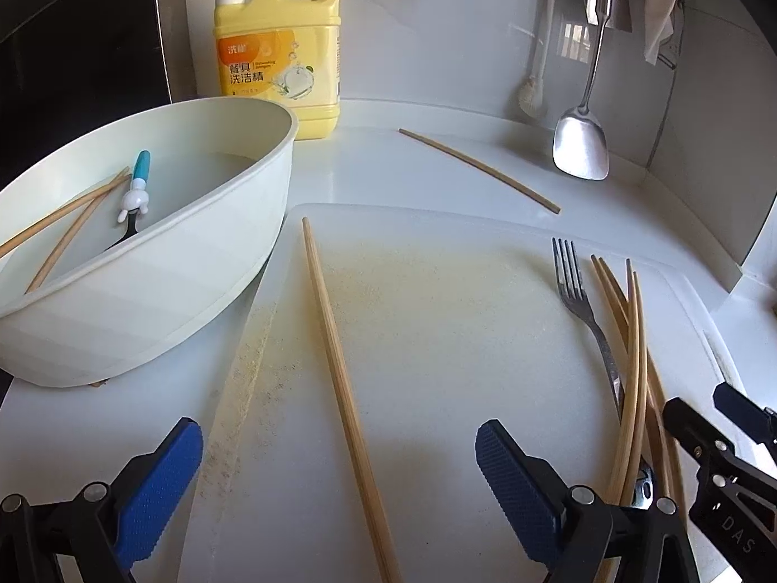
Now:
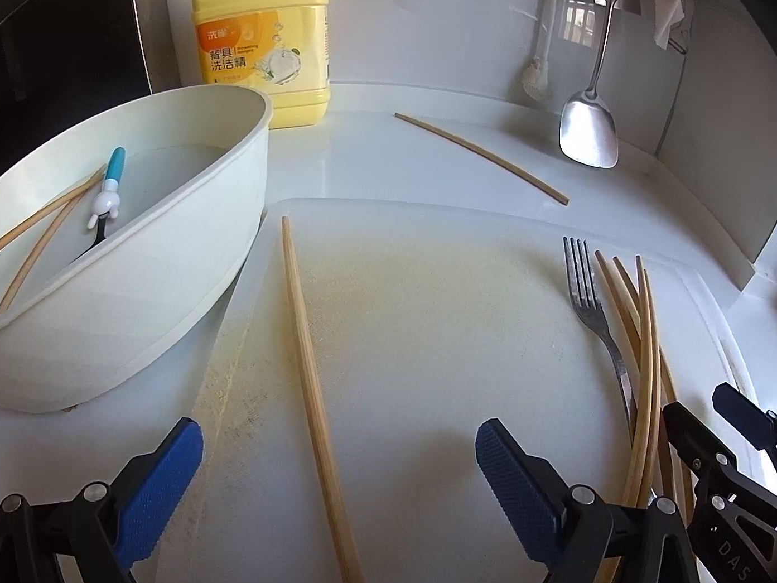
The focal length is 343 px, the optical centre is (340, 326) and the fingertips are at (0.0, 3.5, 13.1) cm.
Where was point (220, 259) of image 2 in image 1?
[248, 253]
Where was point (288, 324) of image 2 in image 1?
[312, 307]
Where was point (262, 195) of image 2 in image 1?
[285, 199]
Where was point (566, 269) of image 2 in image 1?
[555, 267]
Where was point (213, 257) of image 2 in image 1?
[244, 250]
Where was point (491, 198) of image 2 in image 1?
[488, 207]
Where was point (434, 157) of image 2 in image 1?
[435, 170]
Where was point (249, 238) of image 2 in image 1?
[273, 236]
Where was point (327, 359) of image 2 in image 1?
[347, 336]
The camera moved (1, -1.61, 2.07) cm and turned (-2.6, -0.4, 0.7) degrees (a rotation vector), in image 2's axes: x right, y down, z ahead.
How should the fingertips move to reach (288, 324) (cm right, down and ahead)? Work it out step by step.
Same point in image 1: (312, 307)
Lens distortion: small
Corrected for the turn = (312, 307) rotated by (2.6, 0.4, -0.7) degrees = (314, 292)
Disparity in y = 292 - 324 = -32 px
Pixels from centre = 292 - 326 = -34 px
Depth = (focal length × move down - pixels from centre × move ahead) / disparity = (343 × (-1.61) - (-34) × 2.07) / (-32) = (-552.23 - (-70.38)) / (-32) = -481.85 / (-32) = 15.1 cm
Right of the camera = (x - centre x) × depth / focal length = (288 - 340) × 15.1 / 343 = -2.3 cm
Down from the camera = (y - centre y) × depth / focal length = (324 - 326) × 15.1 / 343 = -0.1 cm
Offset = (right, down, depth) - fingertips = (-2.3, -0.1, 15.1) - (0.0, 3.5, 13.1) = (-2.3, -3.6, 2.0) cm
Between the fingers? no
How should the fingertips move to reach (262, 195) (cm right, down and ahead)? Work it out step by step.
Same point in image 1: (285, 199)
Lens distortion: too large to triangulate
Depth by eye ≈ 17.5 cm
Right of the camera ≈ -4.3 cm
Down from the camera ≈ -7.2 cm
Offset = (right, down, depth) - fingertips = (-4.3, -7.2, 17.5) - (0.0, 3.5, 13.1) = (-4.3, -10.7, 4.4) cm
Between the fingers? no
